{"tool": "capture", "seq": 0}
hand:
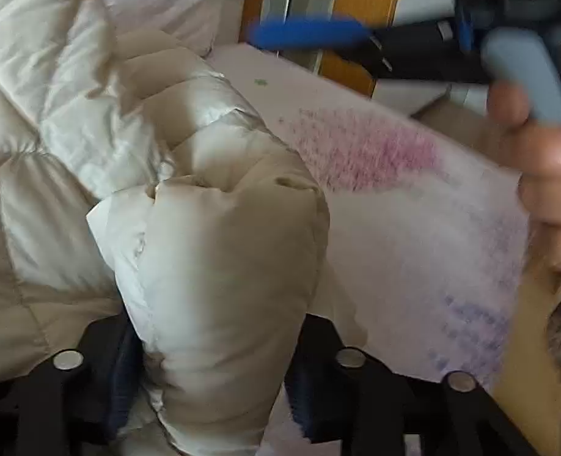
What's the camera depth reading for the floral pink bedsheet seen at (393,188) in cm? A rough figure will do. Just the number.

37

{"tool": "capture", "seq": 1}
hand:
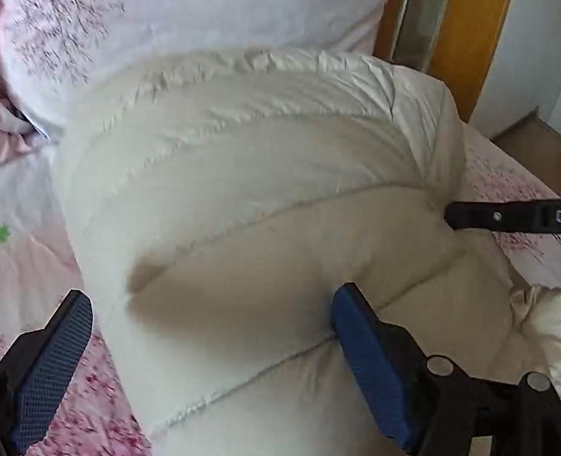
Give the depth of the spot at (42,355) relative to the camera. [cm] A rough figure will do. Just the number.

7

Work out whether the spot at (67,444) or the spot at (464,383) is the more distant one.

spot at (67,444)

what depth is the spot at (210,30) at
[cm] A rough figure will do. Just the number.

34

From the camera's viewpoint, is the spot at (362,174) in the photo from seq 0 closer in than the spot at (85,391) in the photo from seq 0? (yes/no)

No.

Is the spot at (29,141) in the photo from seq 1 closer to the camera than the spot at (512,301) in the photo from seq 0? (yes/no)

No.

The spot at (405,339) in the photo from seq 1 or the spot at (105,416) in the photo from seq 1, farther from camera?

spot at (105,416) in the photo from seq 1

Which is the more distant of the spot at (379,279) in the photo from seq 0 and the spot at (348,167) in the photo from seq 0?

spot at (348,167) in the photo from seq 0

